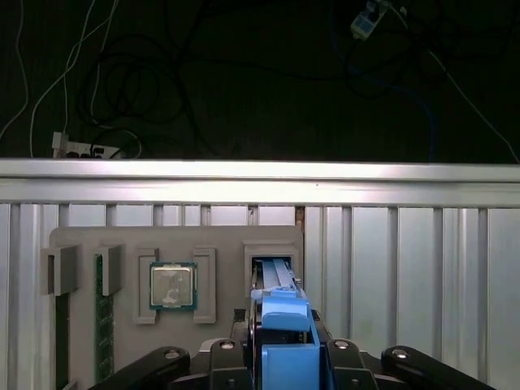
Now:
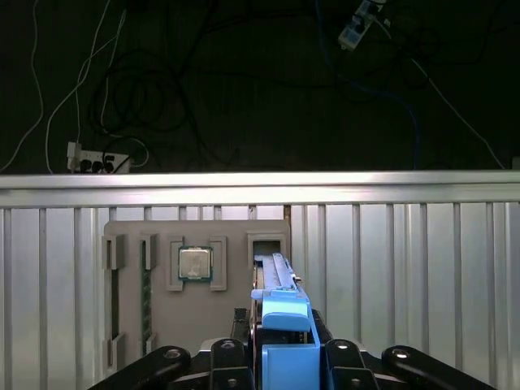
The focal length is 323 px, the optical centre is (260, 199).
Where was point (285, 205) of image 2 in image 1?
[297, 207]
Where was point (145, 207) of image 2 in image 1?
[108, 206]
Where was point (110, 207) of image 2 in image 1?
[60, 204]
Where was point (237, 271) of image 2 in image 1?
[231, 297]
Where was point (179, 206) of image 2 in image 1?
[153, 205]
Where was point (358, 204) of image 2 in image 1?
[395, 209]
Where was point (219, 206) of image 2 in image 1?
[208, 206]
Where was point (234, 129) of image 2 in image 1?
[235, 123]
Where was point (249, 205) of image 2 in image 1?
[249, 206]
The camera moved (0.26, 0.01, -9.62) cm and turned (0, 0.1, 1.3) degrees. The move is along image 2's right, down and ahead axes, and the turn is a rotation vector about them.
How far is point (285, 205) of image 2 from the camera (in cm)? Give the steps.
In image 1: (297, 207)
Lens distortion: small
Corrected for the turn = (297, 207) rotated by (0, -0.1, -1.3) degrees = (297, 206)
Shift in x = 297 - 285 = 12 px
Pixels from centre = 297 - 260 = 37 px
Depth = (focal length × move right - pixels from centre × move ahead) / shift = (323 × 0.26 - 37 × (-9.62)) / 12 = (83.98 - (-355.94)) / 12 = 439.92 / 12 = 36.7 cm
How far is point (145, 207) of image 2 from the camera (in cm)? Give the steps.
In image 1: (108, 206)
Lens distortion: small
Corrected for the turn = (108, 206) rotated by (0, -0.1, -1.3) degrees = (108, 209)
Shift in x = 108 - 145 = -37 px
Pixels from centre = 108 - 260 = -152 px
Depth = (focal length × move right - pixels from centre × move ahead) / shift = (323 × 0.26 - (-152) × (-9.62)) / (-37) = (83.98 - 1462.24) / (-37) = -1378.26 / (-37) = 37.3 cm
